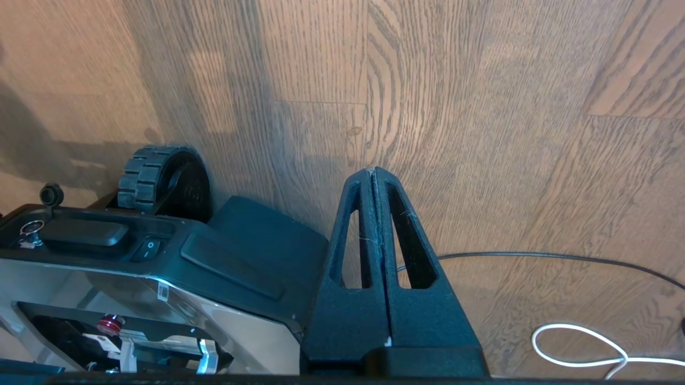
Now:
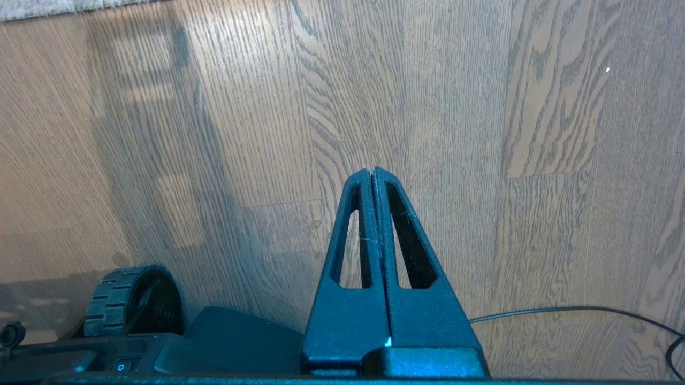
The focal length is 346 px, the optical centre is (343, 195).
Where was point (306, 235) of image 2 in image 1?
[344, 140]
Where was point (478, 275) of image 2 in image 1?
[517, 212]
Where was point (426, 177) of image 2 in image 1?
[491, 98]
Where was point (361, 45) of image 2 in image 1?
out of view
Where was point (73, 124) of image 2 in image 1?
out of view
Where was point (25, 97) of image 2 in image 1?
out of view
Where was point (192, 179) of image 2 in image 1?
[227, 59]
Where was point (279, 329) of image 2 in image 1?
[303, 229]
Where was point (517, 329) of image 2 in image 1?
[539, 269]
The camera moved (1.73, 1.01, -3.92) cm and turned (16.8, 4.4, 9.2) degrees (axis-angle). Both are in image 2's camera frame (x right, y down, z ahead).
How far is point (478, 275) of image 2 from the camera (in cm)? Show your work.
Match in image 1: (517, 212)
Lens distortion: small
Corrected for the turn = (517, 212) rotated by (-16.8, -4.4, -9.2) degrees = (501, 288)
Shift in x = 501 - 478 = 23 px
Pixels from centre = 501 - 343 = 158 px
Depth = (focal length · move right - pixels from centre · move ahead) / shift = (346 · 1.73 - 158 · (-3.92)) / 23 = (598.58 - (-619.36)) / 23 = 1217.94 / 23 = 53.0 cm
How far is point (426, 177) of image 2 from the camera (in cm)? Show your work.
Match in image 1: (491, 98)
Lens distortion: small
Corrected for the turn = (491, 98) rotated by (-16.8, -4.4, -9.2) degrees = (447, 184)
Shift in x = 447 - 426 = 21 px
Pixels from centre = 447 - 343 = 104 px
Depth = (focal length · move right - pixels from centre · move ahead) / shift = (346 · 1.73 - 104 · (-3.92)) / 21 = (598.58 - (-407.68)) / 21 = 1006.26 / 21 = 47.9 cm
